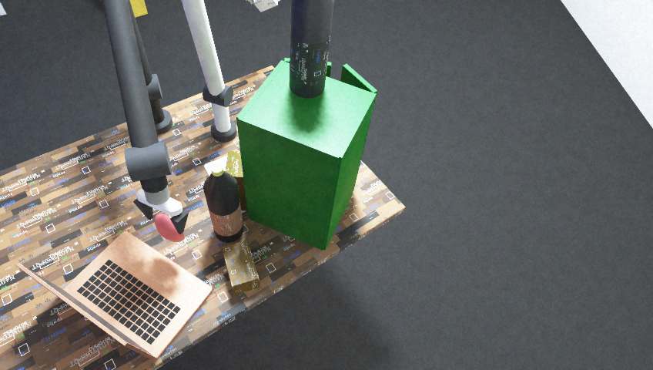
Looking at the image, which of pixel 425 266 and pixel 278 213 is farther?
pixel 425 266

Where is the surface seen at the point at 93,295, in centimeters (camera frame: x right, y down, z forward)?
(-62.4, 29.6, 115.8)

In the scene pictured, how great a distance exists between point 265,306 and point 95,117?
1.535 m

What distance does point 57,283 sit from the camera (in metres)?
1.182

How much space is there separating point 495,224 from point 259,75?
1.474 m

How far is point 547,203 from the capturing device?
8.017 ft

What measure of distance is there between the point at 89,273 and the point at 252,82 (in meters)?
0.905

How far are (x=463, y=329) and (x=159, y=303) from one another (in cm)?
139.8

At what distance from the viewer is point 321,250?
1307 millimetres

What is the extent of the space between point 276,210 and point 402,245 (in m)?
1.131

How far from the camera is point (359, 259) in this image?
84.24 inches

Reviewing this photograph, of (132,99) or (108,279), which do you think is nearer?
(132,99)

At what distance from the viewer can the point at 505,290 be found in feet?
6.917

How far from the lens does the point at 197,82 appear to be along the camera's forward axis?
9.063 feet

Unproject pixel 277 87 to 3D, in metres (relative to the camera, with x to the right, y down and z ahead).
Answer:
(-0.120, -0.239, 1.059)

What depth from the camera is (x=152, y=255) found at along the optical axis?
1.239m

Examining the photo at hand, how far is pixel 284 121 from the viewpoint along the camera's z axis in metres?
0.996

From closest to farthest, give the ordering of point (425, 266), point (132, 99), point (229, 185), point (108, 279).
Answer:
point (132, 99) → point (229, 185) → point (108, 279) → point (425, 266)

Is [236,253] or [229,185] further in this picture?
[236,253]

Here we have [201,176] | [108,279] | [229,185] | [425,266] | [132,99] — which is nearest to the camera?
[132,99]

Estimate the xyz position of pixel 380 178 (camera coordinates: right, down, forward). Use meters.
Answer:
(0.307, -0.037, 2.443)

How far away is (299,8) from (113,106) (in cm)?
211.3

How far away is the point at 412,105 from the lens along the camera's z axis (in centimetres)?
281.3
